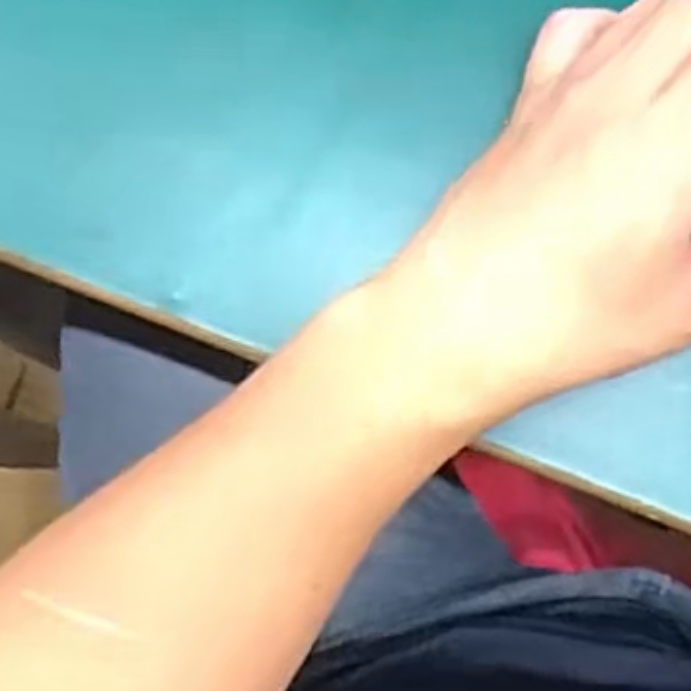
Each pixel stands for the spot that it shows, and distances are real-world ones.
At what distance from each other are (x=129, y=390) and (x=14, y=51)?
0.631 feet

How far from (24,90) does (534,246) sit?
196mm

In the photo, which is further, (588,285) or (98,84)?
(98,84)

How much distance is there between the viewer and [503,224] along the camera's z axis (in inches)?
12.79

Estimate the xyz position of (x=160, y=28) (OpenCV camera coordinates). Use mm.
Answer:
(-65, -112, 399)

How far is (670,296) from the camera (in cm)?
32.0

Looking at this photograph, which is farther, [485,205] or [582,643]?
[582,643]

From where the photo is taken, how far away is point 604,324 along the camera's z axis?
0.317 m

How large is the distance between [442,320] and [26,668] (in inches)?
5.82

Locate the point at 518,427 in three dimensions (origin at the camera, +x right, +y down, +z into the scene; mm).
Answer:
(58, 27, 386)

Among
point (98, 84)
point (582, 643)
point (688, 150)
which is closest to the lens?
point (688, 150)

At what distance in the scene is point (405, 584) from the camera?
21.00 inches

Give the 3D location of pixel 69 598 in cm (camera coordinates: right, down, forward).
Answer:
(-7.7, 7.1, 33.1)

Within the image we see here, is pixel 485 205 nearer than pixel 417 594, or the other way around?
pixel 485 205

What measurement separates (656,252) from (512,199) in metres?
0.043

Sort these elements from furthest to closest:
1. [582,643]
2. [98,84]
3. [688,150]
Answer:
[582,643] > [98,84] > [688,150]

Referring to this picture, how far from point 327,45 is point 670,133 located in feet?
0.452

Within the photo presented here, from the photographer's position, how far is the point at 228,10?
1.297 ft

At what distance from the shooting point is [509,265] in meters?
0.319

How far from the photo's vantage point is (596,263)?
31.0 centimetres

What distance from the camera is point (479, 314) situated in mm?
321

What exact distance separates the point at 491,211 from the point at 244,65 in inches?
4.71

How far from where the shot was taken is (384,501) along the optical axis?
0.334m
